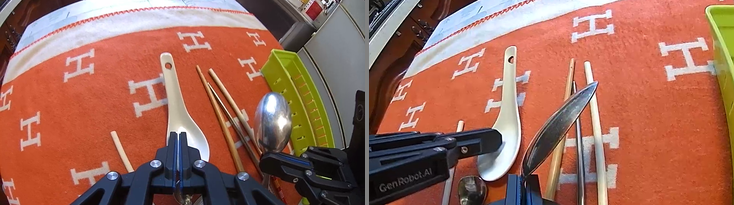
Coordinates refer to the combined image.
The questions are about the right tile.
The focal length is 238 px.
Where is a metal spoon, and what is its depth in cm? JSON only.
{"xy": [558, 126], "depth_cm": 12.2}
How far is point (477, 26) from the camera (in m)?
0.370
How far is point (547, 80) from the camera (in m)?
0.218
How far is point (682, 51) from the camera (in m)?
0.156
